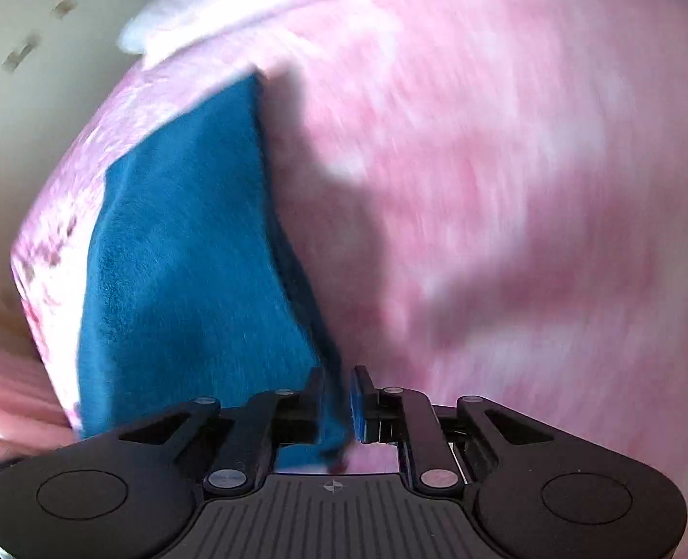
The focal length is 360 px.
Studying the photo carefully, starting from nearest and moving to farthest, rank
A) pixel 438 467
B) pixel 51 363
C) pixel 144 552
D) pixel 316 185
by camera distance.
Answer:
pixel 144 552 → pixel 438 467 → pixel 316 185 → pixel 51 363

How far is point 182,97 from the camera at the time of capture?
538 mm

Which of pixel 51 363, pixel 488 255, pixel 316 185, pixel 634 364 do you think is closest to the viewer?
pixel 634 364

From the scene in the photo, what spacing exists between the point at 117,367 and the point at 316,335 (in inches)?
7.00

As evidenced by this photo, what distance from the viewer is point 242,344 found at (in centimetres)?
21.6

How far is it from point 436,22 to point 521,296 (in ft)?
0.982

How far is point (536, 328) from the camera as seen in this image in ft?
0.559

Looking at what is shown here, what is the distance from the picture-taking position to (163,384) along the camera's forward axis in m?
0.228

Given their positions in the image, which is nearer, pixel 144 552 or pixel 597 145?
pixel 144 552

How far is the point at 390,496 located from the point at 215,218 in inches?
10.00

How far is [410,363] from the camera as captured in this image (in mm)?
193

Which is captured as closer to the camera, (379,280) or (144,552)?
(144,552)

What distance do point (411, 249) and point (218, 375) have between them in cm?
14.7

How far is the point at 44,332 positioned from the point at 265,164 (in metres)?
0.481

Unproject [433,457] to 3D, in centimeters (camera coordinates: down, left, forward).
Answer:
(3.5, -1.8, 6.4)

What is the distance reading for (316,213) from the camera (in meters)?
0.264

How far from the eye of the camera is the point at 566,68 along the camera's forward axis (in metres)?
0.209

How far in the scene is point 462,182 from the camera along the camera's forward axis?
222 mm

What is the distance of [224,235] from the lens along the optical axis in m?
0.254

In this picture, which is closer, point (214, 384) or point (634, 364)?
point (634, 364)

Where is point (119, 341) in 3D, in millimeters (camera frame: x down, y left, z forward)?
(52, 190, 257)

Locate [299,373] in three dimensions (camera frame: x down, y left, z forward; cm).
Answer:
(5.3, 2.5, 19.5)

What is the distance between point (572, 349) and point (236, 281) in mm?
210
